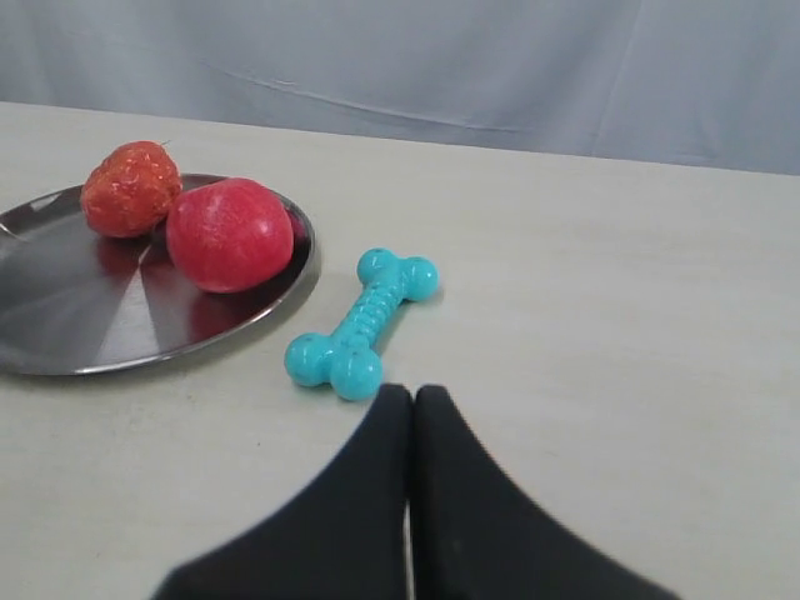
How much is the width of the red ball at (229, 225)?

8.3cm

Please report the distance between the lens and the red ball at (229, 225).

40.2cm

